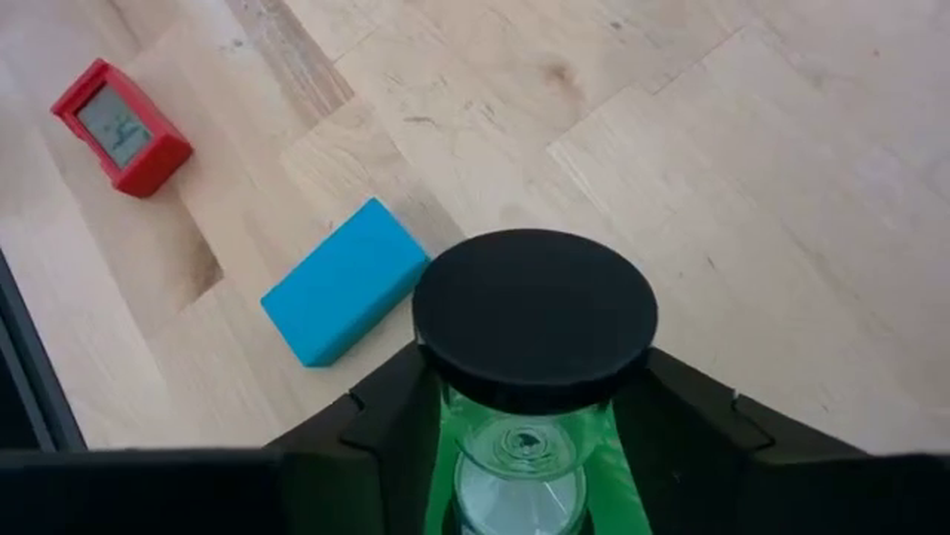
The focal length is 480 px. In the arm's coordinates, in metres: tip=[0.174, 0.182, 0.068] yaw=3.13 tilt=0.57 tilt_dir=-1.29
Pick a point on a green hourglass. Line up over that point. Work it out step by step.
Green hourglass: at (530, 445)
Going straight down, the gripper lands at: (523, 351)
Offset right in the image ~ 0.003 m
Offset up in the image ~ -0.017 m
Image right, in the arm's axes = (cos(yaw), sin(yaw)) = (cos(3.13), sin(3.13)) = (-1.000, 0.012)
Image up, in the arm's axes = (-sin(yaw), cos(yaw)) = (-0.012, -1.000)
Move = offset right * image right + offset up * image up = 0.003 * (-1.000, 0.012) + (-0.017) * (-0.012, -1.000) = (-0.003, 0.017) m
Target = tip + move = (0.174, 0.182) + (-0.003, 0.017) = (0.171, 0.199) m
Length of the move = sqrt((-0.003)**2 + 0.017**2) = 0.017 m
Already lined up (within 0.02 m)? 0.017 < 0.02, so yes
